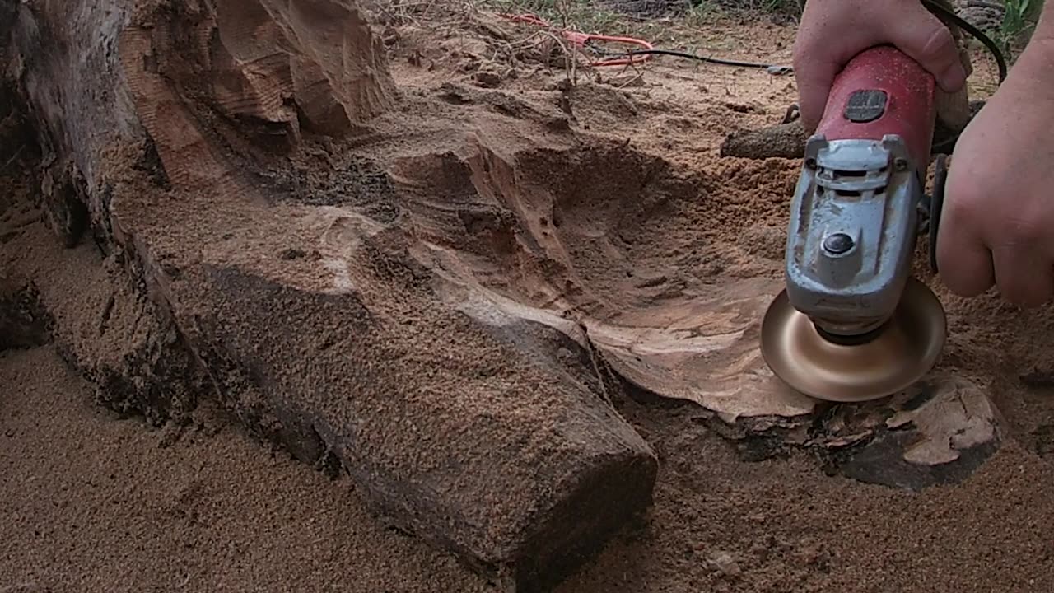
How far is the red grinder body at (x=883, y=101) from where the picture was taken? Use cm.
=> Roughly 102.0 centimeters from the viewpoint.
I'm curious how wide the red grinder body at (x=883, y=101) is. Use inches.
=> The red grinder body at (x=883, y=101): about 2.8 inches.
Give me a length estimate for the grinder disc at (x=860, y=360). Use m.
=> It comes to about 0.112 meters.
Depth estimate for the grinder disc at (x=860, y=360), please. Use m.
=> 0.971 meters or so.
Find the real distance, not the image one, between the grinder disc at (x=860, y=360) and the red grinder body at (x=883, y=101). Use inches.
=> Best guess: 6.9 inches.
